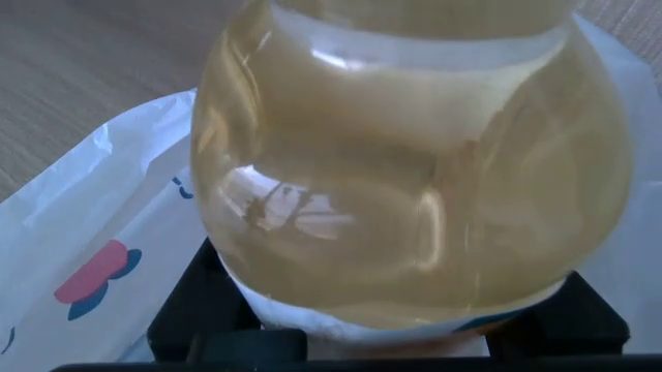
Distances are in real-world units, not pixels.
The Euclidean distance from pixel (85, 61) to pixel (33, 114) measures 60 mm.
Pixel (85, 61) lies at roughly 264 mm from the camera.
From the camera's viewpoint, the closer of pixel (123, 303) and pixel (193, 47) is pixel (123, 303).
Comparing pixel (33, 114) with pixel (81, 36), the nearer to the camera is pixel (33, 114).
Between pixel (87, 230) and pixel (72, 138), the greater distance from the camera belongs to pixel (72, 138).
